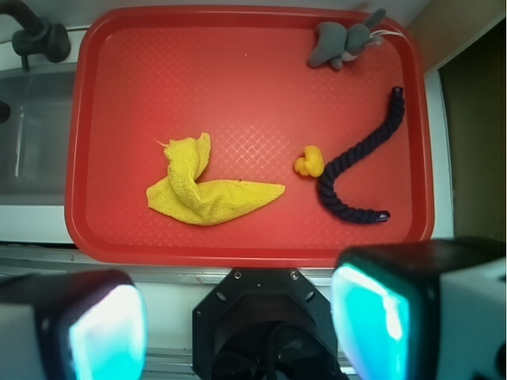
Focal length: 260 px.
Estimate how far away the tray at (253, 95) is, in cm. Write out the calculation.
Real size ≈ 40.0 cm
Opposite edges: (70, 136), (428, 136)
Apparent size = 428 − 70 = 358 px
Distance from the camera = focal length × real size / apparent size = 260 × 40.0 / 358 = 29.1 cm
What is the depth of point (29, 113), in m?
0.300
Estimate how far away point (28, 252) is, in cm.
27.9
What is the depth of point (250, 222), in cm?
28.4
